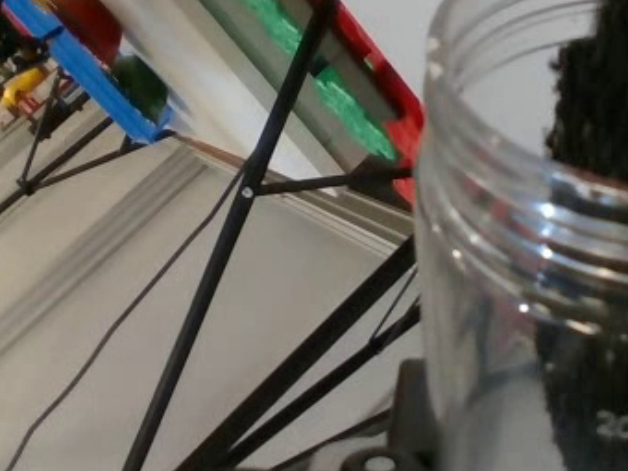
camera-to-point at 272,314 distance: 1.93 m
depth diff the point at 15,95 - the point at 266,10: 2.48 m
Euclidean the point at 255,259–the point at 242,329: 0.25 m
distance between the point at 36,423 and the point at 266,10: 1.44 m
depth at the point at 48,442: 2.25 m
true distance the point at 272,314 to the point at 15,95: 2.06 m
the point at 255,259 camera range: 2.18 m
the point at 242,329 distance from viewpoint: 1.97 m
